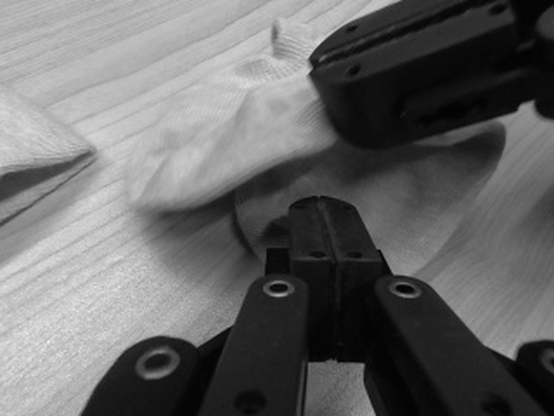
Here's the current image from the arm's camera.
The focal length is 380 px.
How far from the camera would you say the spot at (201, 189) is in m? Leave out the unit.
0.081

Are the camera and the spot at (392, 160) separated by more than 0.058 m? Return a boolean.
True

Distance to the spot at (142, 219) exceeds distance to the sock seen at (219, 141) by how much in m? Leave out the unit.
0.028

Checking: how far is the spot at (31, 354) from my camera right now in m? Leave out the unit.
0.093

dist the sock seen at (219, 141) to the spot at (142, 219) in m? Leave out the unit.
0.043

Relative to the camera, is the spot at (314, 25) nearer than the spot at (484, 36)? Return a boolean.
False

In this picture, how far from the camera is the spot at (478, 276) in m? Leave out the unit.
0.116

